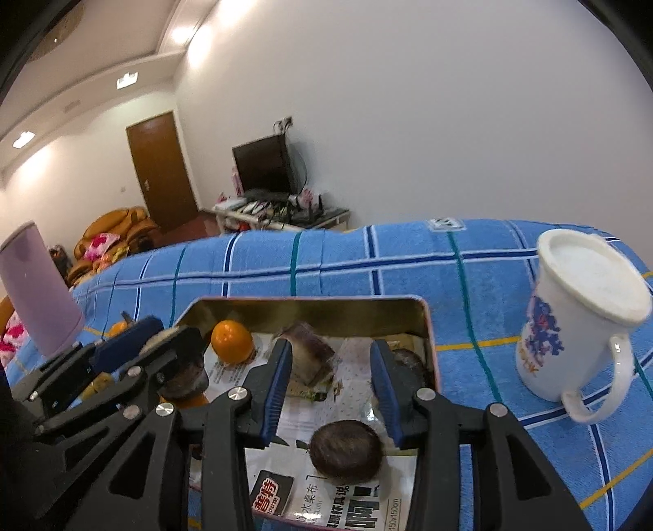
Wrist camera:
Checking: how far is the spot at (378, 182) from my camera right now (centimeters)?
Answer: 125 cm
Checking: how far is the spot at (205, 301) from my camera right now (centimeters)?
Answer: 21 cm
Checking: how far is the spot at (183, 151) from my camera right now (centimeters)?
Answer: 330 cm
Checking: how far is the spot at (127, 359) from my camera right now (centimeters)?
Answer: 11 cm
Checking: how far is the spot at (323, 175) from my camera right now (centimeters)?
Answer: 151 cm
Checking: how far is the spot at (204, 182) from my camera right now (centimeters)?
Answer: 326 cm
